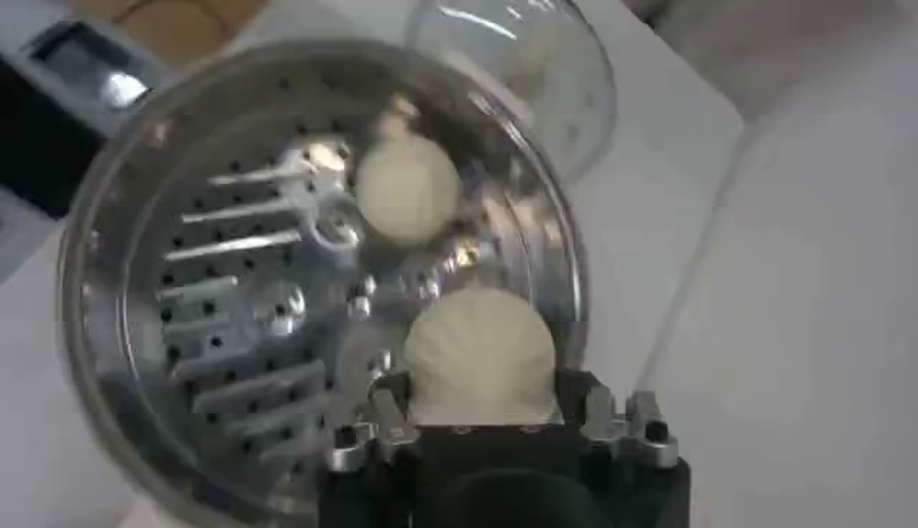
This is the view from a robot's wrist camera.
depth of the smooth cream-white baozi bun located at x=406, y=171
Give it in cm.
30.6
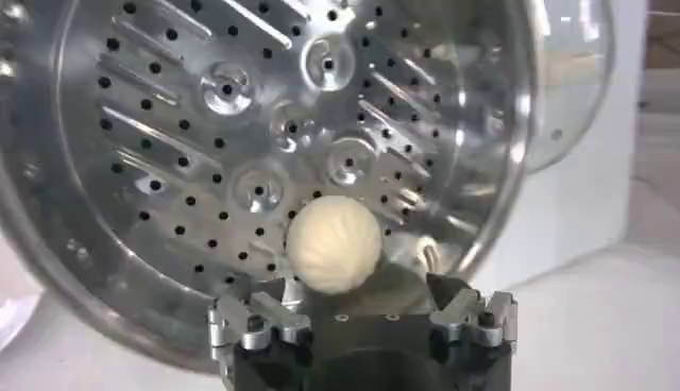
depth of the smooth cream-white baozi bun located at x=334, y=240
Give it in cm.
24.3
